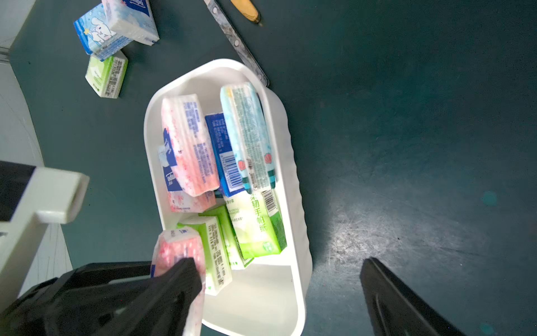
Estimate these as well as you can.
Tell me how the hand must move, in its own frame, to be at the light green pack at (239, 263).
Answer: left by 4.5 centimetres / down by 10.9 centimetres / forward by 8.9 centimetres
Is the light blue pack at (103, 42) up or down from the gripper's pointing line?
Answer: up
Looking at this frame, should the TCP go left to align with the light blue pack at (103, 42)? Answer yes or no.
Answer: yes
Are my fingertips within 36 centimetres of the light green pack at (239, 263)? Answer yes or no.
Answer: yes
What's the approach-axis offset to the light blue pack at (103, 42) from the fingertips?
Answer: approximately 24.9 centimetres
